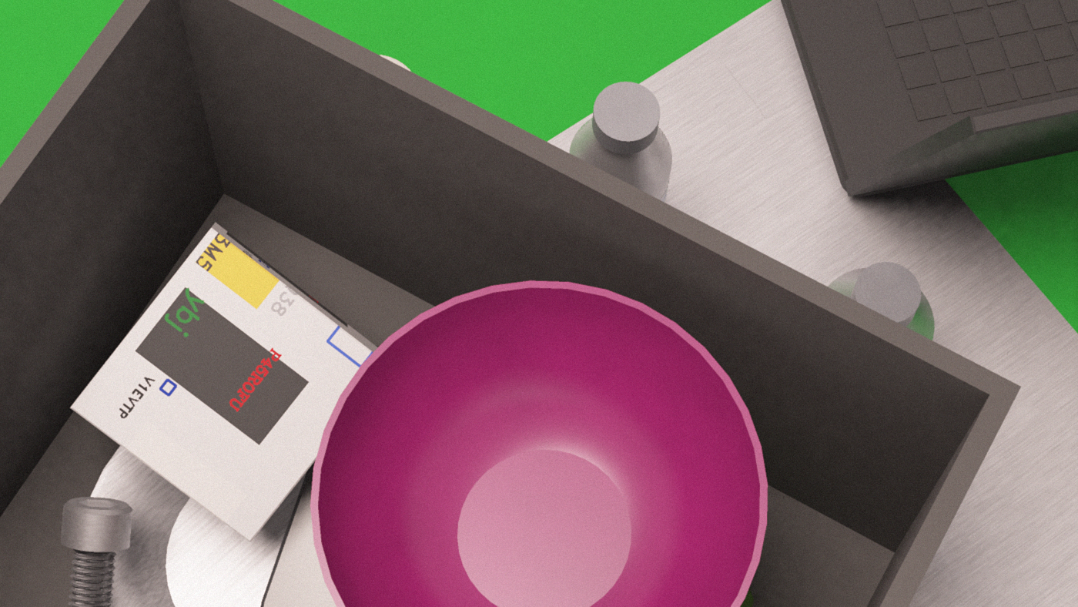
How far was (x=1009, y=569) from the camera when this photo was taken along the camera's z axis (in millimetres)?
1088

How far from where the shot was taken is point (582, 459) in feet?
3.19

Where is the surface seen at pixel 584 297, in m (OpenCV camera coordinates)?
(0.019, -0.002, 0.934)

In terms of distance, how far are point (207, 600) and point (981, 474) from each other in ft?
1.25

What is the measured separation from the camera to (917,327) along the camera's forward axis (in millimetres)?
1034

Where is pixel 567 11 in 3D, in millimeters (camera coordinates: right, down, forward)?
(15, -155, 1202)

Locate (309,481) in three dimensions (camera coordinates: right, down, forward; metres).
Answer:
(-0.108, 0.084, 1.061)

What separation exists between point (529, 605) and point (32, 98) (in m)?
0.41

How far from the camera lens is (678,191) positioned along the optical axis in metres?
1.16

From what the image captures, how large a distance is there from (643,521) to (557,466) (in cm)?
4.5

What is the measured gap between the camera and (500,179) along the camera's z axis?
3.137ft

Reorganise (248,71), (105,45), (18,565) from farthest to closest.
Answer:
(18,565) > (248,71) > (105,45)

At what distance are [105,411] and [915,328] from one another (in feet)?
1.21

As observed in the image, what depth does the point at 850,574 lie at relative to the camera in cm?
108.2

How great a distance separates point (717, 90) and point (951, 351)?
327mm

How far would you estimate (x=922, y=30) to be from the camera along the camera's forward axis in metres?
1.19

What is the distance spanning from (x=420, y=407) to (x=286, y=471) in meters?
0.10

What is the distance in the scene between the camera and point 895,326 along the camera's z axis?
897 millimetres

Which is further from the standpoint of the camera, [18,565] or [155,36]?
[18,565]

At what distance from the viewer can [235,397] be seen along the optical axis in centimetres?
101.5

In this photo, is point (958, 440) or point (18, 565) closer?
point (958, 440)

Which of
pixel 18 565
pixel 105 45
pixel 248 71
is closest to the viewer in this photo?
pixel 105 45
